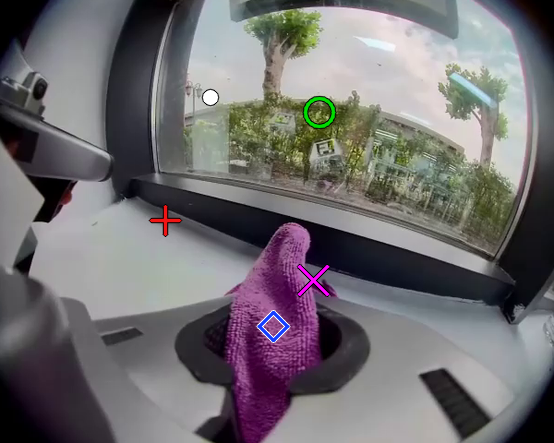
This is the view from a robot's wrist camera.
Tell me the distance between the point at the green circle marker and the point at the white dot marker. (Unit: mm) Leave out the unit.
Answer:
221
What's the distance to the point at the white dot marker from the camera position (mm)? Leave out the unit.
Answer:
209
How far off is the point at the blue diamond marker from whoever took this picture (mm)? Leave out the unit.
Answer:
58
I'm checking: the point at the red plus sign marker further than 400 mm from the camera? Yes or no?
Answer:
No
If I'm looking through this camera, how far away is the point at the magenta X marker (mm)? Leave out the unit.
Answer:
138
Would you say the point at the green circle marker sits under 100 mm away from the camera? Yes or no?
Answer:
No
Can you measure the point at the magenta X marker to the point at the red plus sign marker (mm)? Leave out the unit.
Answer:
249
